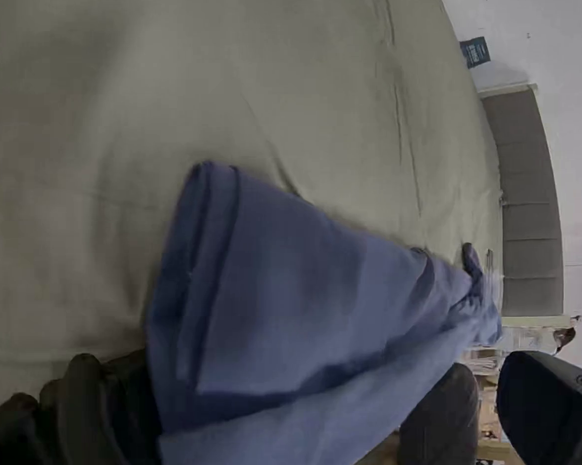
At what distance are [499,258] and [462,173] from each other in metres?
0.639

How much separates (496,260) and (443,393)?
2.171 feet

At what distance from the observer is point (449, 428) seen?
35.4 cm

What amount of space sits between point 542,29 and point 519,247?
98.6cm

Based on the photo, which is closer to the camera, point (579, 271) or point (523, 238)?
point (523, 238)

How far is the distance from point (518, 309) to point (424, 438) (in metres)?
0.844

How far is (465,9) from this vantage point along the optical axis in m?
0.721

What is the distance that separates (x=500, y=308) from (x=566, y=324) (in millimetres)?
304

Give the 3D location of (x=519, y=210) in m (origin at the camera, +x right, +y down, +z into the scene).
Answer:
(0.944, -0.088, 0.899)

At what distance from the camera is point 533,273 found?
0.825m

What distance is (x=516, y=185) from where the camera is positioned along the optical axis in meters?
0.922

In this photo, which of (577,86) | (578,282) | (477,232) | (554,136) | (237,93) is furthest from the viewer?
(578,282)

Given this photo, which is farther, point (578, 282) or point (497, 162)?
point (578, 282)

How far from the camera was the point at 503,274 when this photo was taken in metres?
0.907

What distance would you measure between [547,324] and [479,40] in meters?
1.271

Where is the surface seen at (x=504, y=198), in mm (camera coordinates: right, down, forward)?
(901, -143, 949)

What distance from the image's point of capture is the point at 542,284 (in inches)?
31.32

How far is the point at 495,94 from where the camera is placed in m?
1.045

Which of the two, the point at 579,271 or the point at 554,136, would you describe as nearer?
the point at 554,136

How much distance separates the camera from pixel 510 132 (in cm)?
96.9

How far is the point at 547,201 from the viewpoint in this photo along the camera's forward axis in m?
0.824

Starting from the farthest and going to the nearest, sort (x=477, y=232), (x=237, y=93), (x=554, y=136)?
(x=554, y=136) > (x=477, y=232) > (x=237, y=93)

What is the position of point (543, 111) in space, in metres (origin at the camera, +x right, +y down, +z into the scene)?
(1.461, -0.739, 1.084)
